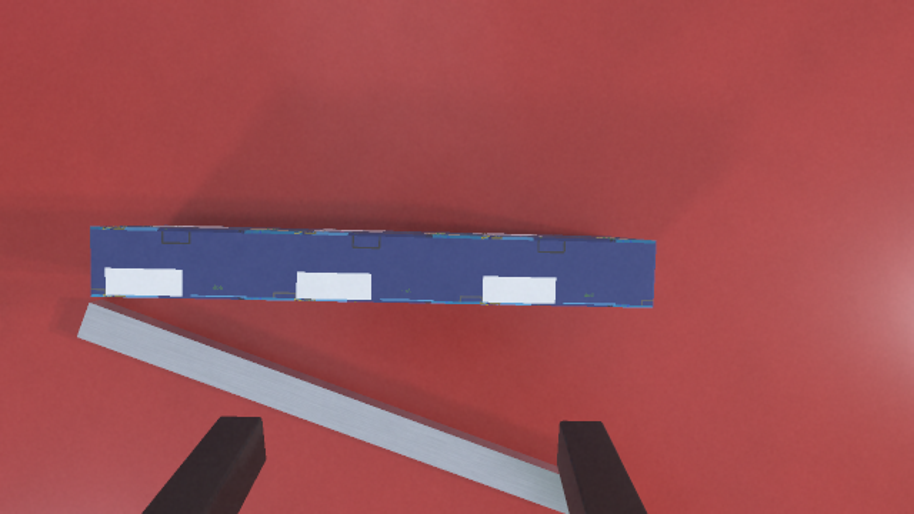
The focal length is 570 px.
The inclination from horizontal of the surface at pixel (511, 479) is 0°.
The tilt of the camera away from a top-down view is 4°.
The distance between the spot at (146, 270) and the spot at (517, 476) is 15 cm.
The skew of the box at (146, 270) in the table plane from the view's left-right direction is 1°.
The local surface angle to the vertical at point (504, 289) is 90°.
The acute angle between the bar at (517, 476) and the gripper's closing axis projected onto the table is 21°.
